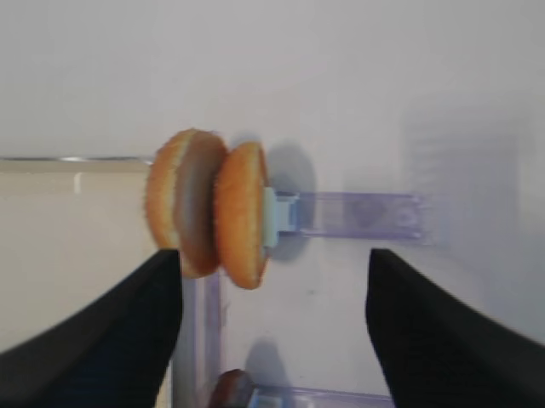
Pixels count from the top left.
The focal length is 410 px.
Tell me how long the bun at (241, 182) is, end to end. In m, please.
0.083 m
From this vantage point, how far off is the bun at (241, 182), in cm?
22.6 cm
